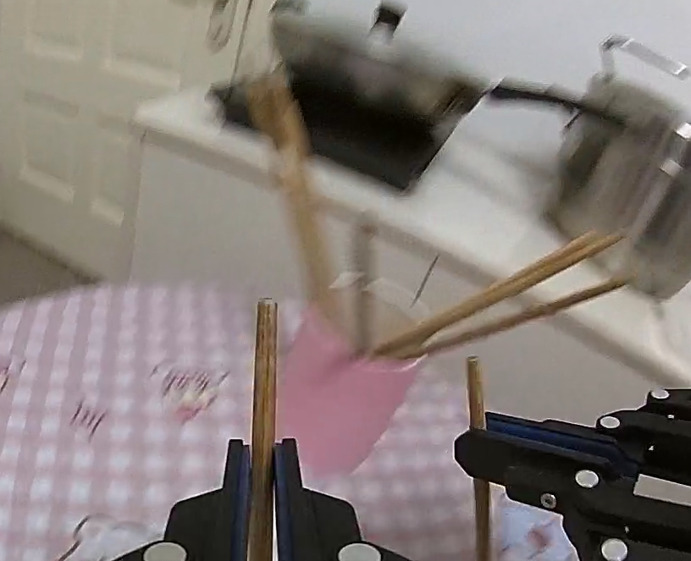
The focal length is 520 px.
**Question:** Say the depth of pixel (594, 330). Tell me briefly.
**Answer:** Relative to the camera, pixel (594, 330) sits at a depth of 0.523 m.

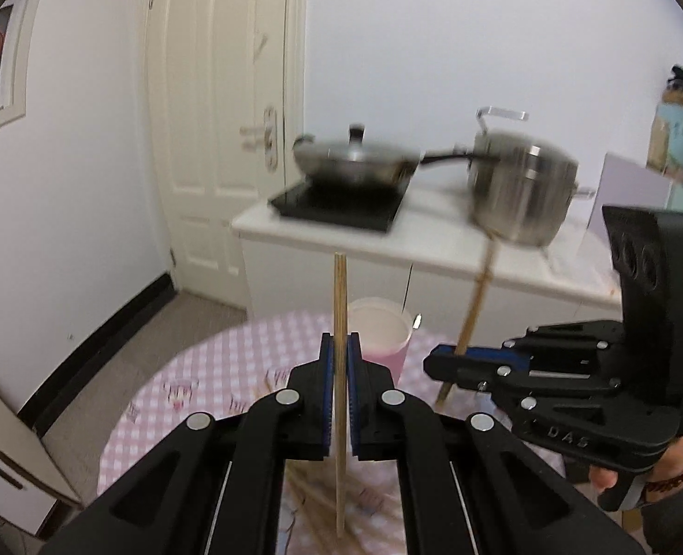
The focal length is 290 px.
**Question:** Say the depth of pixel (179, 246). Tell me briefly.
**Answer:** Relative to the camera, pixel (179, 246) sits at a depth of 1.463 m.

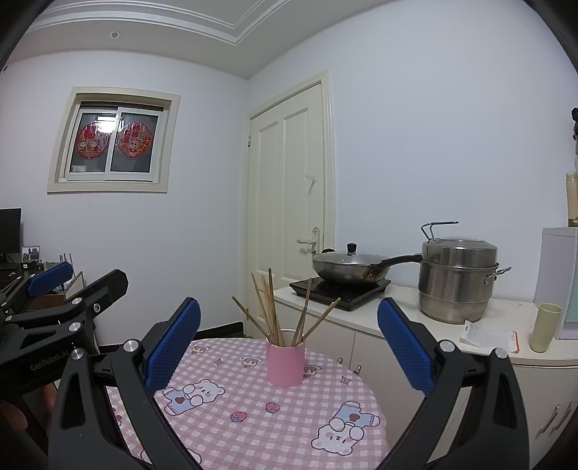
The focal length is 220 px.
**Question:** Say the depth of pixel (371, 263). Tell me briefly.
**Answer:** Relative to the camera, pixel (371, 263) sits at a depth of 0.853 m.

